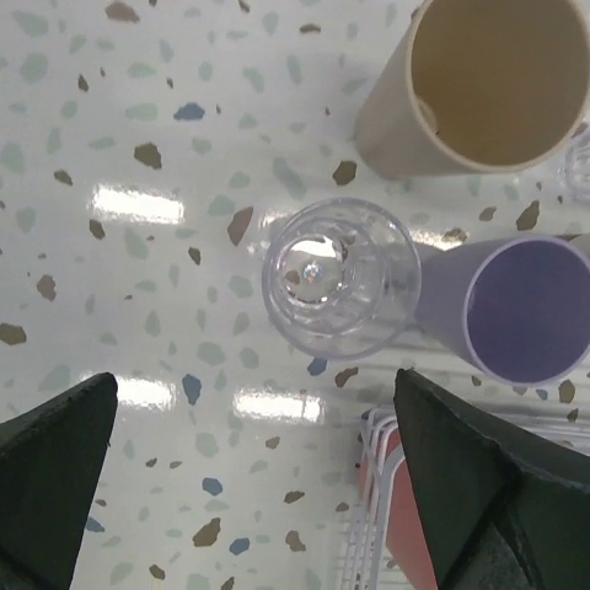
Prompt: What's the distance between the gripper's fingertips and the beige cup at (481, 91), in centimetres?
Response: 21.7cm

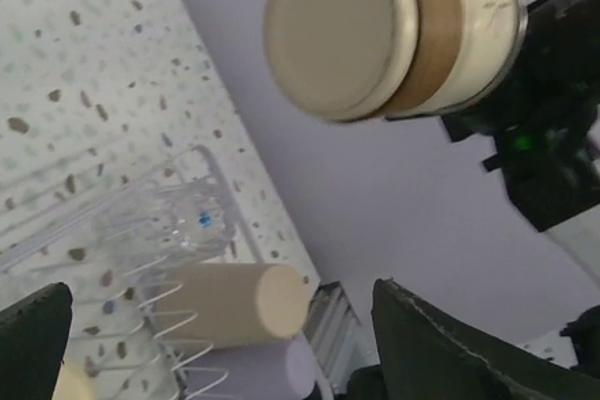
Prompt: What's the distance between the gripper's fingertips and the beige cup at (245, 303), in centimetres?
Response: 28.2cm

